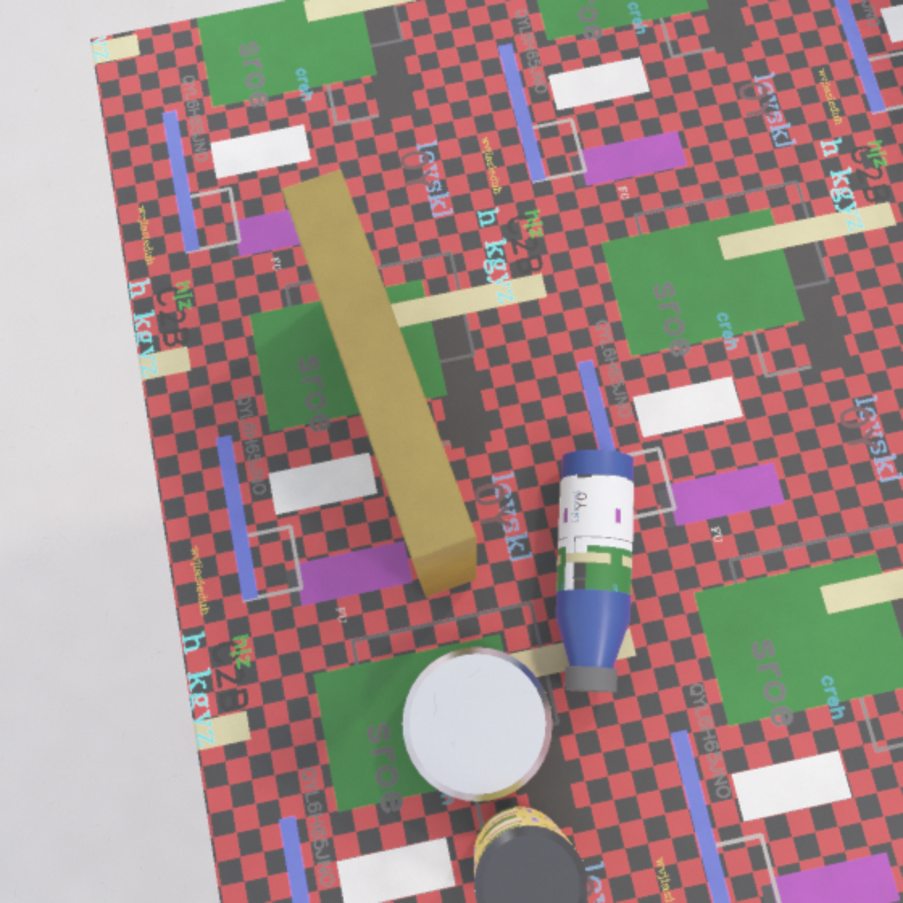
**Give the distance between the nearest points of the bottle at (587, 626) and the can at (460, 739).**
1.2 cm.

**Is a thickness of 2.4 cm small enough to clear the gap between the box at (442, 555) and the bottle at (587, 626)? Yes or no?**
Yes.

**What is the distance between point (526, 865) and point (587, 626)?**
15.6 cm.

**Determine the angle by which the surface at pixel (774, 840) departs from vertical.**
90 deg.

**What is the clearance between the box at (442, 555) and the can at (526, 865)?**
13.2 cm.

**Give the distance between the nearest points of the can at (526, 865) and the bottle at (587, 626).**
7.0 cm.

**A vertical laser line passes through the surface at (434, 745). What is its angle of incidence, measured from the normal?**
0 deg.

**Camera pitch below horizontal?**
76 deg.

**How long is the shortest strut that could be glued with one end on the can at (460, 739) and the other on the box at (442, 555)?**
3.8 cm.

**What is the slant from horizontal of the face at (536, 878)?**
0 deg.

